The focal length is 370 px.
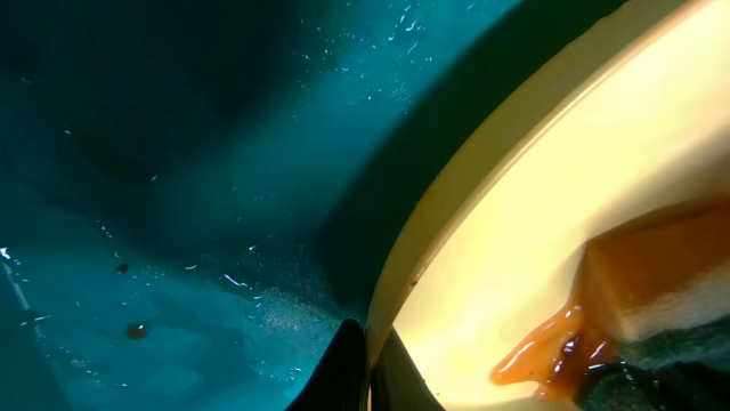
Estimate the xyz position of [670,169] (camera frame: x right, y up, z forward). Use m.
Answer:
(0.078, 0.010, 0.094)

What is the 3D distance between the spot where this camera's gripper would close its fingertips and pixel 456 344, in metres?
0.037

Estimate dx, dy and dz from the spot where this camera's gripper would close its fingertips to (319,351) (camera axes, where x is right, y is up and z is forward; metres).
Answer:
(-0.013, -0.008, 0.013)

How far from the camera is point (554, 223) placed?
9.5cm

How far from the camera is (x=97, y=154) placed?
0.063 m

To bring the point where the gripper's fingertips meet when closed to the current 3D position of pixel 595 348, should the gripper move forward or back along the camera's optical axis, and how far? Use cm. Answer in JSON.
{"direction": "forward", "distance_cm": 3.4}

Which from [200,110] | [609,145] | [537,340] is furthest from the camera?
[537,340]

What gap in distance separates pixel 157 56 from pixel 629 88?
9.0cm

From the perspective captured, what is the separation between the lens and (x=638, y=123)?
0.084m

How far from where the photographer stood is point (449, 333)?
0.111 meters

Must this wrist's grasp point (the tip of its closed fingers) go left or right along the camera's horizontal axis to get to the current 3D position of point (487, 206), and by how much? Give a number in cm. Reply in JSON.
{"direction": "right", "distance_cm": 2.9}

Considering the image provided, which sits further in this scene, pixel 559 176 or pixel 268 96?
pixel 559 176

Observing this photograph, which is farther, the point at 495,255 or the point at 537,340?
the point at 537,340

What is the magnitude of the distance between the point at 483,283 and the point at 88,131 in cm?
9.5

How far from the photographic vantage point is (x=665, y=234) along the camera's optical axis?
0.324ft

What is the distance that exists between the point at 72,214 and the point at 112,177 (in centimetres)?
1.1

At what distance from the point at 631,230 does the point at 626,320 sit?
26 mm

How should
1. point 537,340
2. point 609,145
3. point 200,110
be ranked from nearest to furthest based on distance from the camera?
point 200,110
point 609,145
point 537,340

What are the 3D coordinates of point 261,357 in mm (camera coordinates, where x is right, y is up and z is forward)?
(-30, -43, 104)

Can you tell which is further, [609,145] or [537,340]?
[537,340]

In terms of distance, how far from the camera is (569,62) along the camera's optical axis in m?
0.071

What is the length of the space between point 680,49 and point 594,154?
25mm

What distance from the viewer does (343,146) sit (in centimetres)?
7.3

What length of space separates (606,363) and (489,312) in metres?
0.058

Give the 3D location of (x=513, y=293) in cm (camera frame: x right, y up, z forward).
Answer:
(4.4, -2.6, 11.0)

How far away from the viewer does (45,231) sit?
0.068 m

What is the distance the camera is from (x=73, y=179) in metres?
0.064
